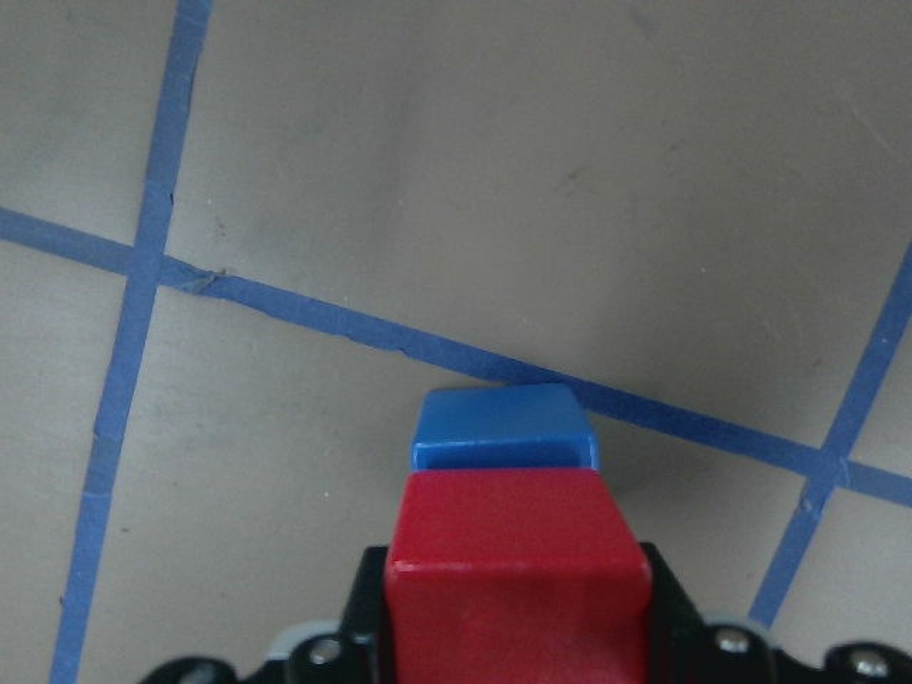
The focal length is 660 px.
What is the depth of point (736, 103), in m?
0.202
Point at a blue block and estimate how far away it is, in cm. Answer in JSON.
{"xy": [523, 426], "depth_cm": 18.1}
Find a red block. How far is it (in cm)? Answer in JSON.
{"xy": [520, 580], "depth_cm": 12.7}
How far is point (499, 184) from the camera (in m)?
0.208
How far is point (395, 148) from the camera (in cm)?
20.6
